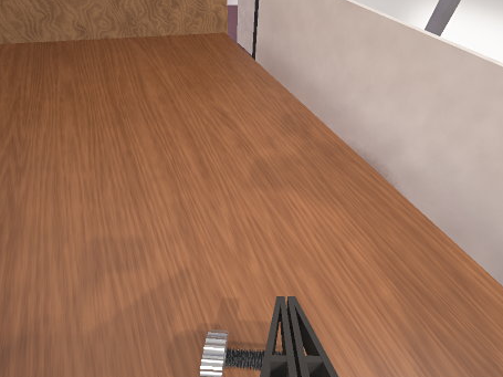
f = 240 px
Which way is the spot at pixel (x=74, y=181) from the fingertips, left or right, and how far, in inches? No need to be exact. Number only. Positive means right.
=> -12
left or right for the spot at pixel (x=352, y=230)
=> right
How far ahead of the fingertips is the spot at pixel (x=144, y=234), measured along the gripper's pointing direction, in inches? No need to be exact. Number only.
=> 9
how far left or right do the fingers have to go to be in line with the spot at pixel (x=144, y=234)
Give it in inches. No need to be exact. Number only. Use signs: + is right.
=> -7
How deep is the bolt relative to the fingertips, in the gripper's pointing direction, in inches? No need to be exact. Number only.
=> 4
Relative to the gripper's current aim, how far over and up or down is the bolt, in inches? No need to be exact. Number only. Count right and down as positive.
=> [-2, 6]
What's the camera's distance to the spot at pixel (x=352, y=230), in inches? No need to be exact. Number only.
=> 15
